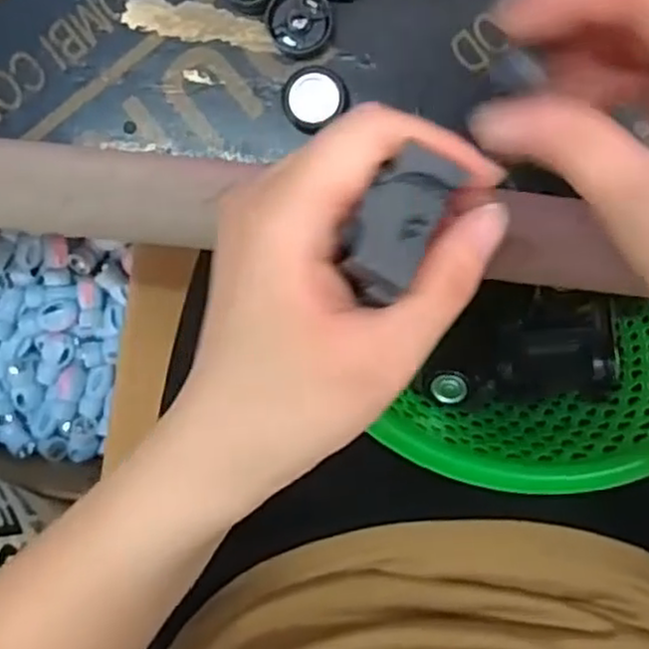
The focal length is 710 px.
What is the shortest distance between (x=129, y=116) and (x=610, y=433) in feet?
0.859

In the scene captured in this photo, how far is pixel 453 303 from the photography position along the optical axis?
0.636 feet

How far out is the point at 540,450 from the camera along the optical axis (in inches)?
13.58

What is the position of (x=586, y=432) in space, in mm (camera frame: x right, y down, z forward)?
(131, 51, 355)

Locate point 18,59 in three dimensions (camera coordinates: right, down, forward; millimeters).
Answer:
(-115, -102, 268)

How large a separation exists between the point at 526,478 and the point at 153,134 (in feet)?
0.721

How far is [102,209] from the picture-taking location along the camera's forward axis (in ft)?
0.852

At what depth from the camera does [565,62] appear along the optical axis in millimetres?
195

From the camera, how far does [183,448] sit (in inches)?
8.71

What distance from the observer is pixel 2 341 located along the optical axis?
903mm

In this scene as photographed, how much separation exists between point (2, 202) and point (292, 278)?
0.443 ft

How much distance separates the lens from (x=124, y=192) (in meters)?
0.260

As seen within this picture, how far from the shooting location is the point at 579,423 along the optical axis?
36.6 centimetres

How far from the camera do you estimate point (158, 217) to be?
263mm

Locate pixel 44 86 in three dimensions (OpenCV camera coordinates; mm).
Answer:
(-106, -93, 270)
